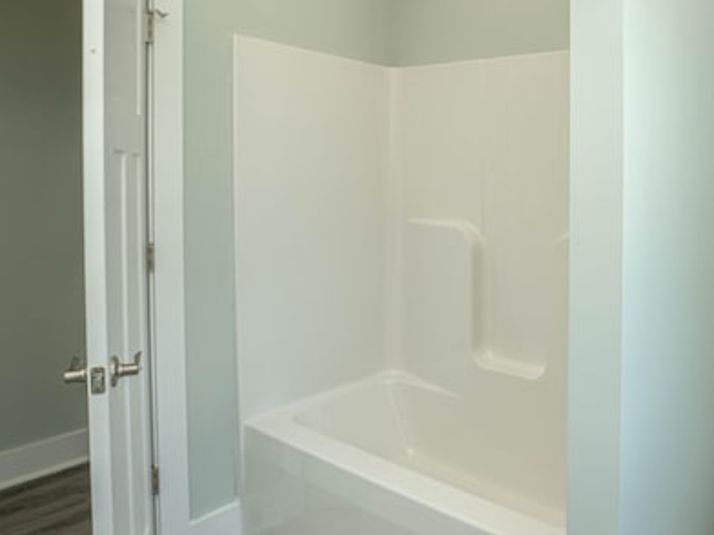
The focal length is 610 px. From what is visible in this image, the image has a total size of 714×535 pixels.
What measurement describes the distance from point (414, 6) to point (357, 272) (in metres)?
1.14

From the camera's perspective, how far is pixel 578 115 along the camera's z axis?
3.63 ft

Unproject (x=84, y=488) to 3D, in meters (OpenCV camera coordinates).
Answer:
(-1.19, 0.99, 2.86)

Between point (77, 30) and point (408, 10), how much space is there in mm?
1578

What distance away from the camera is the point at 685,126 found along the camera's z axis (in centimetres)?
131

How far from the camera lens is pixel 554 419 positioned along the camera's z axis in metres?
2.07

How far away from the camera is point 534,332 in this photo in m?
2.17

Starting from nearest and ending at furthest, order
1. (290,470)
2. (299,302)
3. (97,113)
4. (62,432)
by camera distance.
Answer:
(97,113)
(290,470)
(299,302)
(62,432)

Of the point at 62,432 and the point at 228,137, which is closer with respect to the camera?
the point at 228,137

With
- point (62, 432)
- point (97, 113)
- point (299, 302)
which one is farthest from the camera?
point (62, 432)

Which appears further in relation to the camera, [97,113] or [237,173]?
[237,173]

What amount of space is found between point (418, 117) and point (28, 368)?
2.10 meters

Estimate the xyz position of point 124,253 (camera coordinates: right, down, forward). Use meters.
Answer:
(-0.56, -0.03, 1.59)

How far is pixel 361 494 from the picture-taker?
1787mm

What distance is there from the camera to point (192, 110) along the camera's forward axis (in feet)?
7.09

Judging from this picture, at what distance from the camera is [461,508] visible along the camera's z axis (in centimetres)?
154

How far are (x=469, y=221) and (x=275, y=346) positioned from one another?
89 cm

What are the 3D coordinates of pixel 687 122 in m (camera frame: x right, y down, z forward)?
(0.75, -0.33, 1.32)

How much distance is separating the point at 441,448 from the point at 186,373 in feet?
3.39

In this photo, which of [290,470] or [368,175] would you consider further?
[368,175]

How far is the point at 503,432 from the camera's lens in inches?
87.7

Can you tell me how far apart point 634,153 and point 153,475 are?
5.97ft

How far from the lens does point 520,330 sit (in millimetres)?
2225
